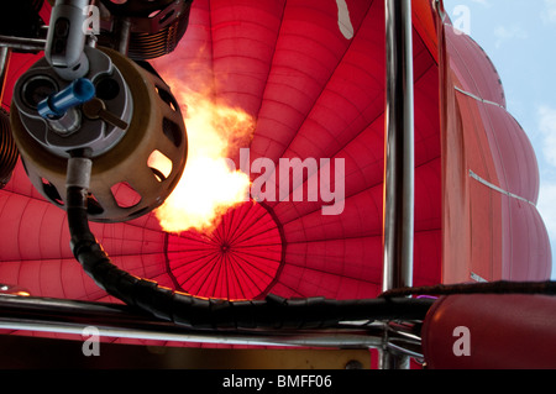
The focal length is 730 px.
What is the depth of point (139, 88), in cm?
105.6
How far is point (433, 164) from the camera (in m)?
2.824
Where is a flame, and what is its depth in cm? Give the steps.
Location: (206, 163)
Edges: (198, 230), (210, 95)
Apparent size = √((210 - 198)² + (230 - 95)²) = 136 px
Actual size ≈ 59.0 cm
Depth = focal length · actual size / apparent size = 730 · 59.0 / 136 = 316.7 cm
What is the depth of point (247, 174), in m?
3.238
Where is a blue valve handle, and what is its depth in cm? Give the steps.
Location: (67, 99)
Edges: (38, 114), (92, 84)
Apparent size = √((92 - 38)² + (114 - 84)²) = 62 px
Actual size ≈ 8.3 cm
Depth = focal length · actual size / apparent size = 730 · 8.3 / 62 = 97.7 cm
